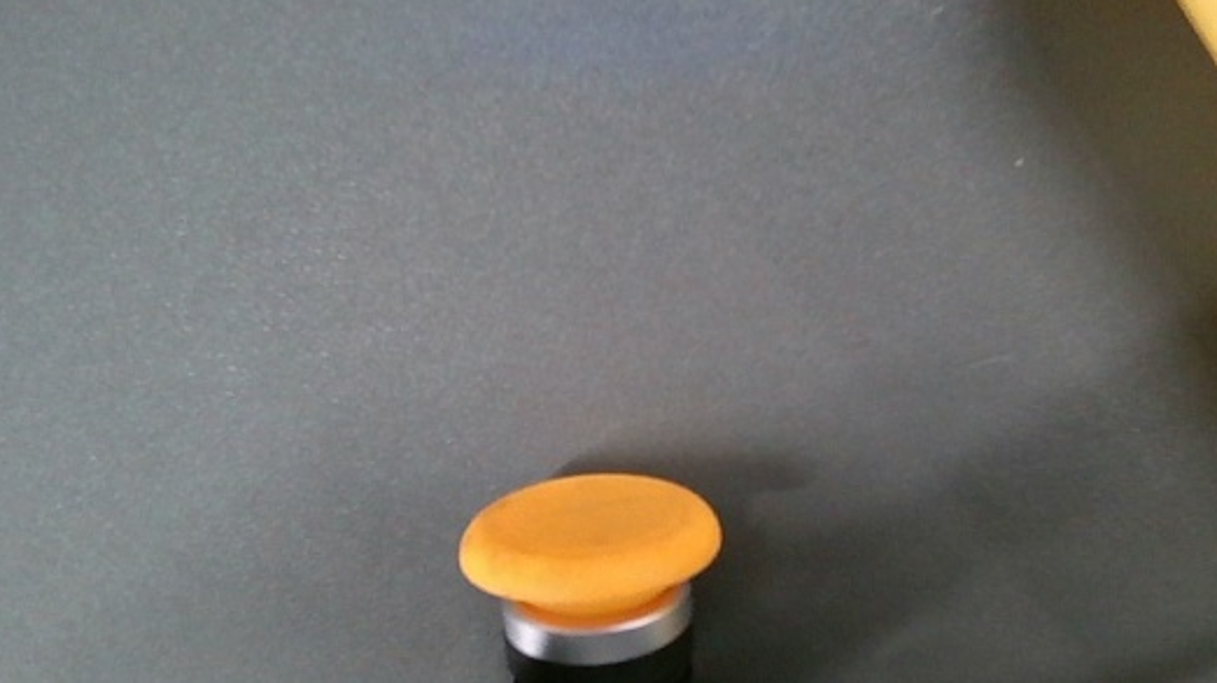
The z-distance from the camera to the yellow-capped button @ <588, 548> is 12.7 cm.
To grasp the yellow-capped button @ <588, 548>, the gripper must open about 3.7 cm.
